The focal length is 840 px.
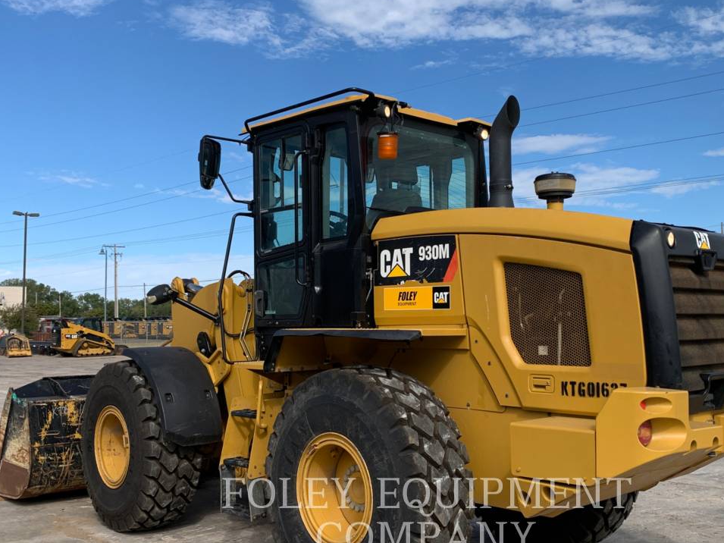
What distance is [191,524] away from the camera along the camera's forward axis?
20.3 feet

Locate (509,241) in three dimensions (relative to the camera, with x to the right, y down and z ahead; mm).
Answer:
(740, -150, 4171)

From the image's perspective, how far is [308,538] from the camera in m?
4.38

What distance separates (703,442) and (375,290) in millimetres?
1961

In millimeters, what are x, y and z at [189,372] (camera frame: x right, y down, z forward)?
(-1199, 705, 5888)

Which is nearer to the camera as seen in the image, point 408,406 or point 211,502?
point 408,406

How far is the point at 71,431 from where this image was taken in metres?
6.94

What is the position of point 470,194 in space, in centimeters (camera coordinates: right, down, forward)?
(72, -51, 557)

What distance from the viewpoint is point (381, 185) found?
16.5ft

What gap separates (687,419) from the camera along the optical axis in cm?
358

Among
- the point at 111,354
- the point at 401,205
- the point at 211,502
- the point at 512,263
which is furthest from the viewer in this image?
the point at 111,354

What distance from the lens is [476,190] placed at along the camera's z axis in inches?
222

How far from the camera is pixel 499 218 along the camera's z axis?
4252mm

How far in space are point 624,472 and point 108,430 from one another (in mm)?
4087

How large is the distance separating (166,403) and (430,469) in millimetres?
2395

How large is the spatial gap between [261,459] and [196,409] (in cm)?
76

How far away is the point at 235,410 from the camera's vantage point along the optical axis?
5.49 metres

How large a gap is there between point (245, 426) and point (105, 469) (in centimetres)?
136

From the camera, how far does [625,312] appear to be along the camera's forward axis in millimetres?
3787

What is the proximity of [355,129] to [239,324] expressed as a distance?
5.82ft

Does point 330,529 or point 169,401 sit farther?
point 169,401

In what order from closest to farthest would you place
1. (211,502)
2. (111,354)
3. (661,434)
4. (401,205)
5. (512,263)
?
(661,434)
(512,263)
(401,205)
(211,502)
(111,354)

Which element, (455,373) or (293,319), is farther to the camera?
(293,319)
